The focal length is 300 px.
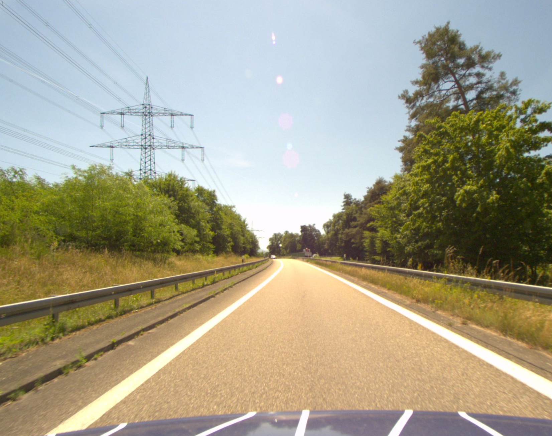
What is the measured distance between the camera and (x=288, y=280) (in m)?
18.6

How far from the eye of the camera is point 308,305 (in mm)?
9383

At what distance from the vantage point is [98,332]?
6.50m

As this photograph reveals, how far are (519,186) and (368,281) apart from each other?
7334mm

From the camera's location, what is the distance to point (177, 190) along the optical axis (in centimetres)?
3575

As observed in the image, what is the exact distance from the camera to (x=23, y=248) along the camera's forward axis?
12484 mm

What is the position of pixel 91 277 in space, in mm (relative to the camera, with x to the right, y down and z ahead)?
(-7228, 2429, 12719)

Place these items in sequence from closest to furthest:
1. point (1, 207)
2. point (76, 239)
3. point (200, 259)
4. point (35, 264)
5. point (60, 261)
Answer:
point (35, 264), point (60, 261), point (1, 207), point (76, 239), point (200, 259)

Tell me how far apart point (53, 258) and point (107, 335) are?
8.24 meters

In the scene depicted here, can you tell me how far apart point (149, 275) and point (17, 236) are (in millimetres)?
4982

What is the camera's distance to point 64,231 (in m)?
17.8

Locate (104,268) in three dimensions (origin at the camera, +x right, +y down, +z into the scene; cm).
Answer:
(-753, 235, 1425)

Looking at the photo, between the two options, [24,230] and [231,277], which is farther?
[231,277]

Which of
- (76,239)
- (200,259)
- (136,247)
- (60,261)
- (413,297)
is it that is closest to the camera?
(413,297)

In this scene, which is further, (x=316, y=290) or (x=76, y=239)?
(x=76, y=239)

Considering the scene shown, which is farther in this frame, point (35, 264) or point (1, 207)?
point (1, 207)

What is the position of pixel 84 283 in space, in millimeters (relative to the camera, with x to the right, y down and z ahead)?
(-6923, 2468, 11721)

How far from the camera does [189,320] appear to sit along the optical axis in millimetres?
8169

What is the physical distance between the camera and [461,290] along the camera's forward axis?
278 inches

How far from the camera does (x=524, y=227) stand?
9893mm

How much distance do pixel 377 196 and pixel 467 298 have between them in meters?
26.1

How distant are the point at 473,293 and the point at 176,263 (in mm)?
19454

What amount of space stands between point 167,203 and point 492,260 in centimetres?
2415
